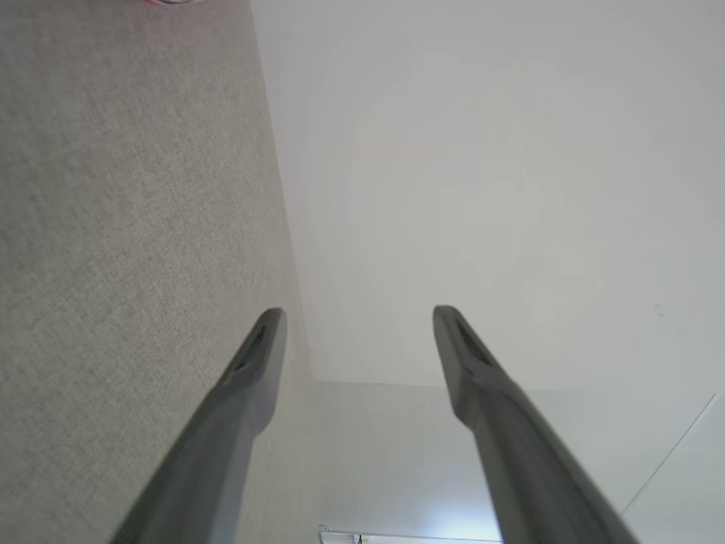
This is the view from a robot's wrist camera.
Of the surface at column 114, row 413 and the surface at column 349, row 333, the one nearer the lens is the surface at column 114, row 413.
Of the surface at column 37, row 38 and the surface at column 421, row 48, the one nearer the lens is the surface at column 37, row 38.
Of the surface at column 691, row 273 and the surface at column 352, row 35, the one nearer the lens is the surface at column 352, row 35.
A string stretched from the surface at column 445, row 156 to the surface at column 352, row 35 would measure 199 millimetres.
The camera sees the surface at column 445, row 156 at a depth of 529 millimetres.
